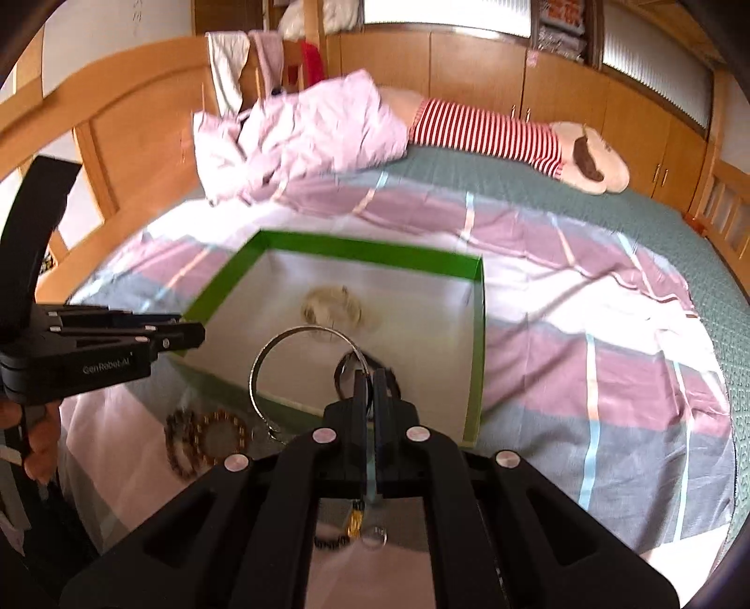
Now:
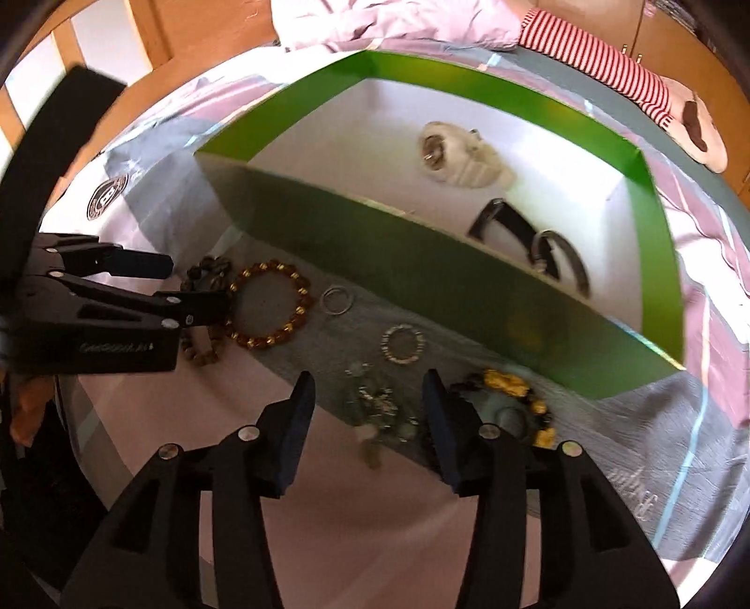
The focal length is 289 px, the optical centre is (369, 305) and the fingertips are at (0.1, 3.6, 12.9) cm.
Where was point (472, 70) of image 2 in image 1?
[340, 235]
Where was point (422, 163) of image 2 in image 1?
[305, 328]
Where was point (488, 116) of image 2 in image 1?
[357, 270]
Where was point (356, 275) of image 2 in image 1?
[271, 417]
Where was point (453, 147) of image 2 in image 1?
[320, 318]
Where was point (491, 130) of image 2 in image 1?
[360, 281]
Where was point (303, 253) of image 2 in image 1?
[237, 405]
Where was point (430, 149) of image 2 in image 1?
[308, 319]
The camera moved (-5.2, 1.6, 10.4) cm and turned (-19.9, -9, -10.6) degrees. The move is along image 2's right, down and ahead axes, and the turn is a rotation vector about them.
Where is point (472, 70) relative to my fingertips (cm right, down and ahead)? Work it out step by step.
Match in image 1: (340, 235)
Lens distortion: too large to triangulate
Depth by eye ≈ 17.3 cm
Right of the camera ≈ 8.7 cm
Down from the camera ≈ -19.9 cm
From the fingertips = (right, down, depth) - fingertips = (8.7, -19.9, 17.3) - (0.1, 3.6, 12.9) = (8.6, -23.5, 4.4) cm
Between the fingers? no
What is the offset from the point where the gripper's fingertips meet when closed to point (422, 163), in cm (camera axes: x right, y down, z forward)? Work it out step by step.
Match in image 1: (305, 328)
Lens distortion: too large to triangulate
Depth by eye ≈ 19.9 cm
Right of the camera ≈ 4.0 cm
Down from the camera ≈ -10.8 cm
From the fingertips = (right, down, depth) - fingertips = (4.0, -10.8, 19.9) - (0.1, 3.6, 12.9) = (3.9, -14.4, 7.0) cm
Between the fingers? no
